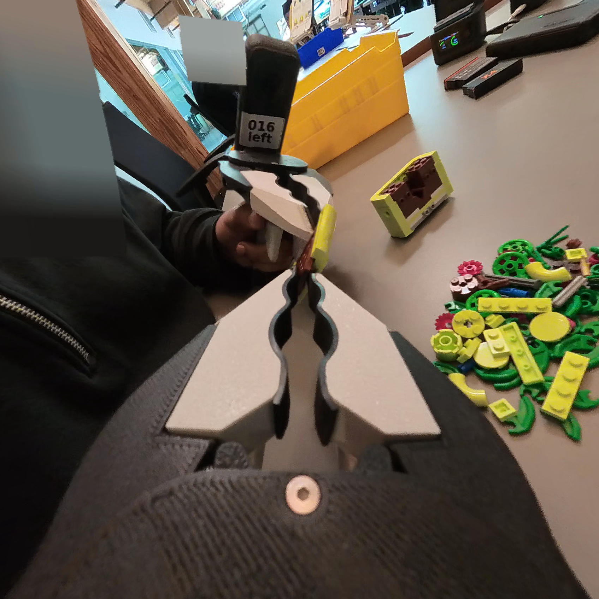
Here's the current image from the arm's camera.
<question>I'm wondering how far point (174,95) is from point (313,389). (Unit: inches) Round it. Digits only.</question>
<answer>239</answer>
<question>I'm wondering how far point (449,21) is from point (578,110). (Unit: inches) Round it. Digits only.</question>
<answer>14</answer>
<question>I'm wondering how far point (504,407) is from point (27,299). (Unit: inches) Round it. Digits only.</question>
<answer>11</answer>
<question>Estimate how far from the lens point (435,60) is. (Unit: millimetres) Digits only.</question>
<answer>504</answer>
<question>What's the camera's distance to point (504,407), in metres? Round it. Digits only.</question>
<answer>0.13</answer>
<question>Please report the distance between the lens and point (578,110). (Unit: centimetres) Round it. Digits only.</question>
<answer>24</answer>
